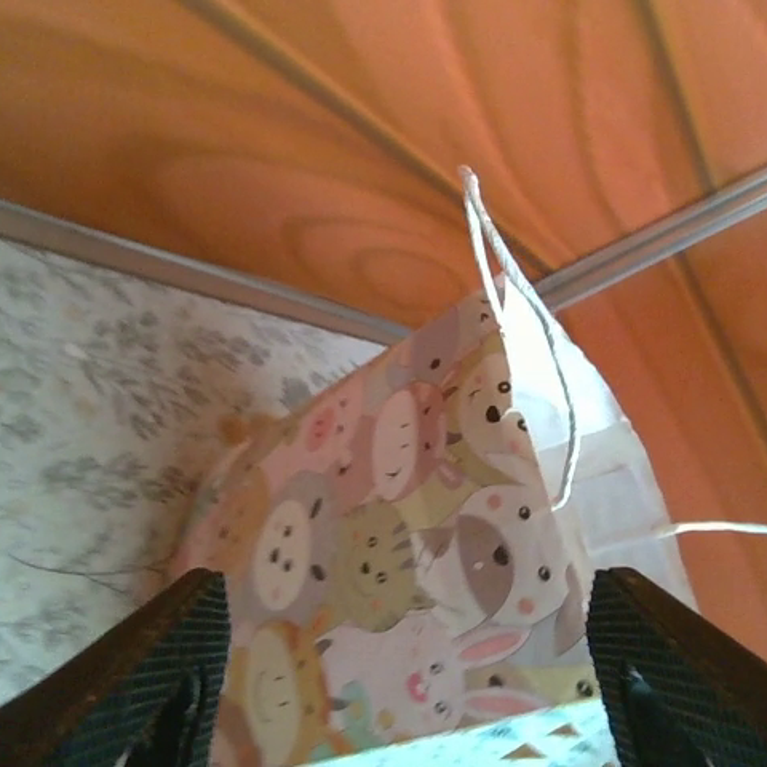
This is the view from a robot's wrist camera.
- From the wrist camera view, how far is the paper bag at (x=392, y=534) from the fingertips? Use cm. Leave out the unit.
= 15.1
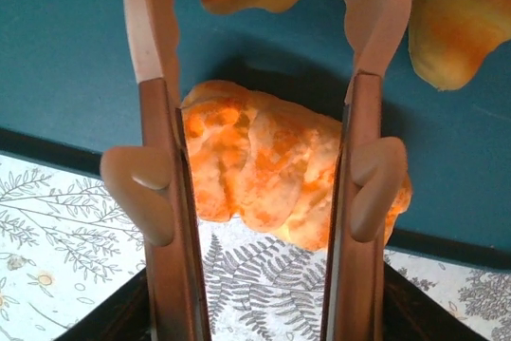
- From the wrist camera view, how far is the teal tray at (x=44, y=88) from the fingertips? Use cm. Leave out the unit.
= 15.4
